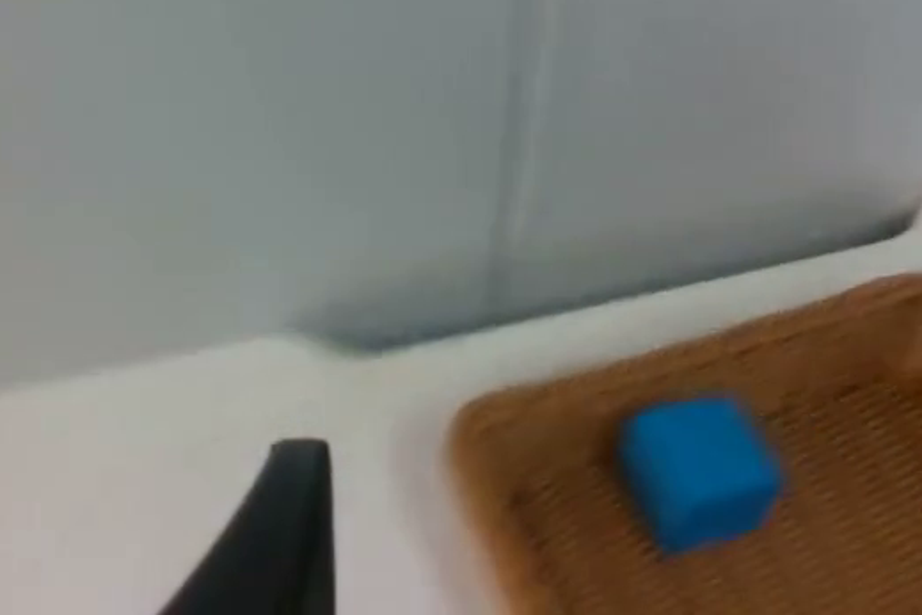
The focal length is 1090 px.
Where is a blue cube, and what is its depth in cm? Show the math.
Position in the image: (702, 473)
Edges: (632, 497), (765, 442)
Size in the image = sqrt((765 - 632)^2 + (497 - 442)^2) = 144 px
True size ≈ 6.7 cm
Depth = focal length * true size / size in the image = 1090 * 6.7 / 144 = 50.7 cm
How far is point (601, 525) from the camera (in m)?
0.527
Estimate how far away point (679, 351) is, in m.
0.539
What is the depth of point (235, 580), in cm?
8.5
